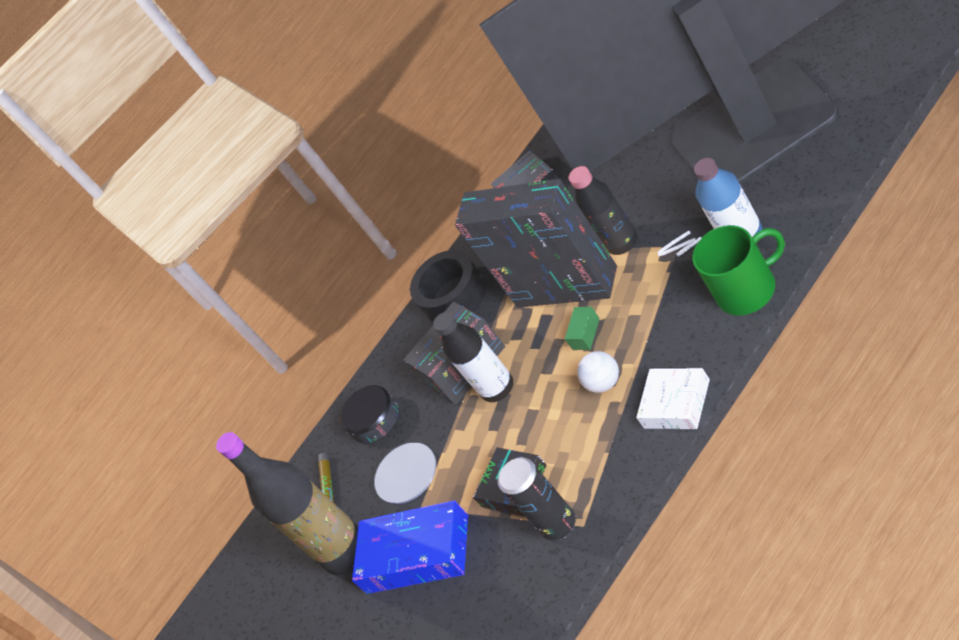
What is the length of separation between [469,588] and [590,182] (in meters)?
0.59

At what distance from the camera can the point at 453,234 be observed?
3809mm

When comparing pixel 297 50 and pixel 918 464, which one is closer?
pixel 918 464

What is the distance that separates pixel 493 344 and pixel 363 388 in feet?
0.70

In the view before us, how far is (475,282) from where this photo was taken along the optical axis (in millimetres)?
2404

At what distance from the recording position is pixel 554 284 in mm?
2304

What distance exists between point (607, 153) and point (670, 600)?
101.4 cm

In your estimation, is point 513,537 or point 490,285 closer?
point 513,537

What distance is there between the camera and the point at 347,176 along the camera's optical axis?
4.12 metres

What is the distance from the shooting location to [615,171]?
96.49 inches

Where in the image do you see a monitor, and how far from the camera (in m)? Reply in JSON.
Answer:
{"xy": [659, 71], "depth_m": 2.239}

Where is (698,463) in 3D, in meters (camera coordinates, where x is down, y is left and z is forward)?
(0.278, -0.426, 3.100)

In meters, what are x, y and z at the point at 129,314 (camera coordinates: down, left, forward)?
(-0.014, 0.924, 4.211)

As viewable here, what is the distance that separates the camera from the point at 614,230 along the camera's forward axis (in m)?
2.31

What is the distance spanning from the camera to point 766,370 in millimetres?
3154

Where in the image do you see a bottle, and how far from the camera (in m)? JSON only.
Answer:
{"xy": [602, 212], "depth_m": 2.276}

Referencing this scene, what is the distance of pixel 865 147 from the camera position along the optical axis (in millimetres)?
2247

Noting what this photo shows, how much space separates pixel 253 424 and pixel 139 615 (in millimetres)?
508

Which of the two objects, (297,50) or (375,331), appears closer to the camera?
(375,331)
